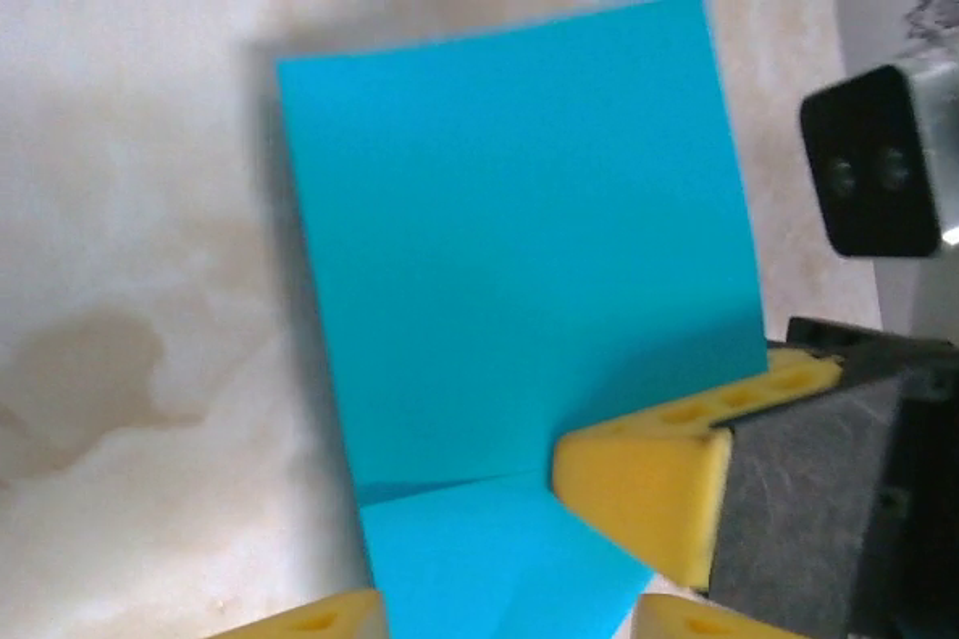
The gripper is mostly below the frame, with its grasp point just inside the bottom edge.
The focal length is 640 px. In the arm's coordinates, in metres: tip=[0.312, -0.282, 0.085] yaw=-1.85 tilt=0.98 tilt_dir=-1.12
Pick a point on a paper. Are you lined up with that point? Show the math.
Paper: at (506, 593)
Spot straight below the gripper: (267, 573)
Gap right in the picture ≈ 0.041 m
Gap up in the picture ≈ -0.005 m
Picture right, in the arm's axes = (cos(yaw), sin(yaw)) = (cos(-1.85), sin(-1.85)) = (-0.276, -0.961)
Picture up, in the arm's axes = (-sin(yaw), cos(yaw)) = (0.961, -0.276)
Move = gap right × picture right + gap up × picture up = 0.041 × (-0.276, -0.961) + (-0.005) × (0.961, -0.276) = (-0.016, -0.038) m
Target = tip + move = (0.312, -0.282) + (-0.016, -0.038) = (0.296, -0.320) m
Distance to move = √((-0.016)² + (-0.038)²) = 0.041 m
Lined up (within 0.02 m)? 0.041 ≥ 0.02, so no
